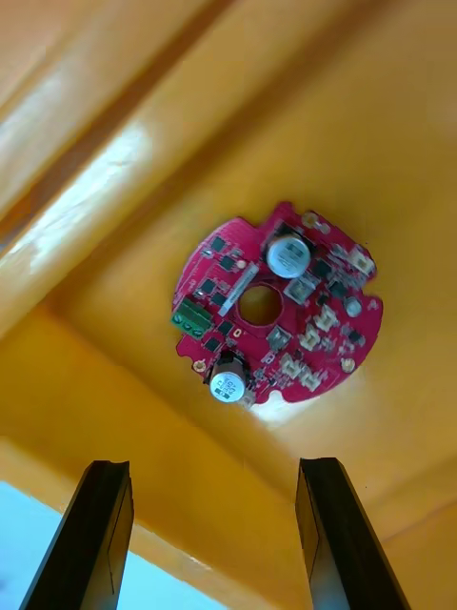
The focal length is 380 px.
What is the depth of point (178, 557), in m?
0.15
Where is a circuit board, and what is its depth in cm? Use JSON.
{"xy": [286, 345], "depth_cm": 16.9}
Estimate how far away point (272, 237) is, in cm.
15.2
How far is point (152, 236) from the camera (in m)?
0.16
